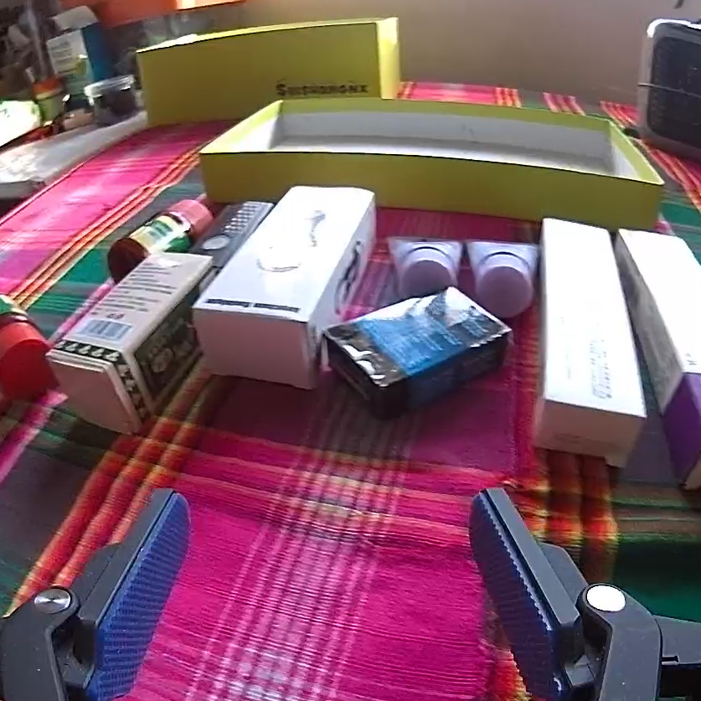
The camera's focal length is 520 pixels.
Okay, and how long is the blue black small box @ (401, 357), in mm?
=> 58
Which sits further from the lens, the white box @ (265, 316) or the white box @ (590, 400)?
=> white box @ (265, 316)
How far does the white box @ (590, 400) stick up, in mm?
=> 22
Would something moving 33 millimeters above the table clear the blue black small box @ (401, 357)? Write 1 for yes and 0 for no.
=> 1
